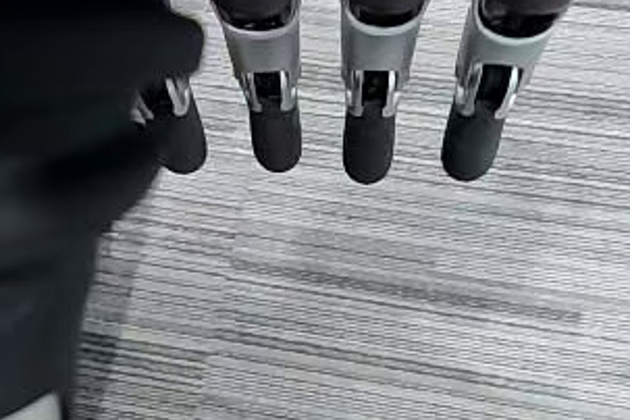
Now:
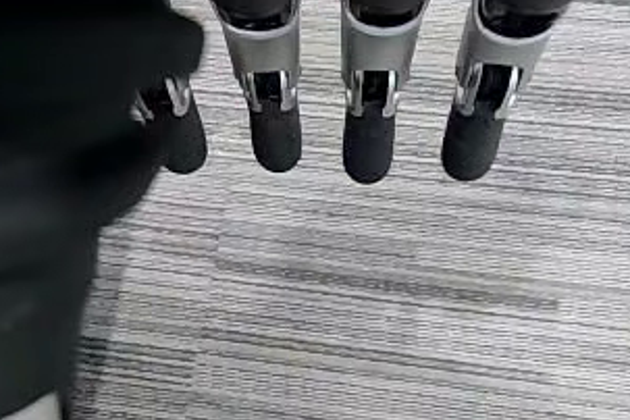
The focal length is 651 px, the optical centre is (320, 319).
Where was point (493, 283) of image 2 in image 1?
[514, 293]
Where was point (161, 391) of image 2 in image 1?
[170, 392]
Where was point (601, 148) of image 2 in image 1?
[629, 159]
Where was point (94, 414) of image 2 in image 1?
[101, 413]
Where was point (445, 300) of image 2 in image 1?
[465, 308]
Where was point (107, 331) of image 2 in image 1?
[117, 329]
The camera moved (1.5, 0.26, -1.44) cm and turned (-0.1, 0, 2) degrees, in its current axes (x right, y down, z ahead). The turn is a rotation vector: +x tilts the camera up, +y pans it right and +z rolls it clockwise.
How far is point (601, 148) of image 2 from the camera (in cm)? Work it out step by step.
In image 1: (629, 159)
Lens distortion: small
With the camera's turn undone = (629, 159) rotated by (0.1, 0, -2) degrees = (623, 147)
Parallax in x = 623 - 601 = 22 px
Pixels from centre = 623 - 320 = 303 px
Depth = (focal length · move right - pixels from centre · move ahead) / parallax = (651 · 1.5 - 303 · (-1.44)) / 22 = (976.5 - (-436.32)) / 22 = 1412.82 / 22 = 64.2 cm
